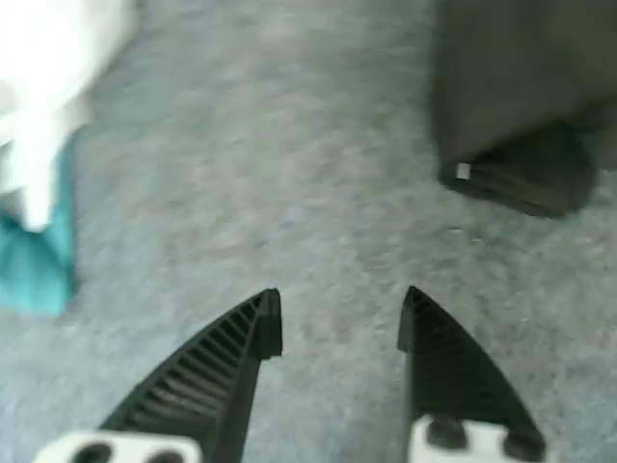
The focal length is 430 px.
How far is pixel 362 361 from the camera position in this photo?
0.238 meters

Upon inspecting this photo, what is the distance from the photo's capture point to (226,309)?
0.229 meters

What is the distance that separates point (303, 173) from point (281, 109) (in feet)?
0.102

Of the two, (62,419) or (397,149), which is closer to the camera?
(397,149)

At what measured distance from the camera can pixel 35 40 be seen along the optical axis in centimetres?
16.2

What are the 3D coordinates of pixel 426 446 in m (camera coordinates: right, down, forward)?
(0.020, 0.035, 0.072)

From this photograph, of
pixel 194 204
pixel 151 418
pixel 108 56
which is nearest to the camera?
pixel 151 418

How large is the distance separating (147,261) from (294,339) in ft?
0.284

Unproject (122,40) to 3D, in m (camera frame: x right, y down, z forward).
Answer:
(-0.078, -0.082, 0.186)

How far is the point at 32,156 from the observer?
0.191m

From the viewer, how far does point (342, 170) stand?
209 mm

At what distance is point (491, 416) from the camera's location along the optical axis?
80mm

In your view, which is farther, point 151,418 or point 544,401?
point 544,401

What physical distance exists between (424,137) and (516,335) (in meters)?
0.118

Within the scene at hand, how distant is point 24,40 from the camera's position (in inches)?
6.34

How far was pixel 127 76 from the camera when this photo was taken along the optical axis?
19.6 centimetres

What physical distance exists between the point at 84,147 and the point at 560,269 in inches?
9.53

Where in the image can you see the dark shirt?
(517, 106)
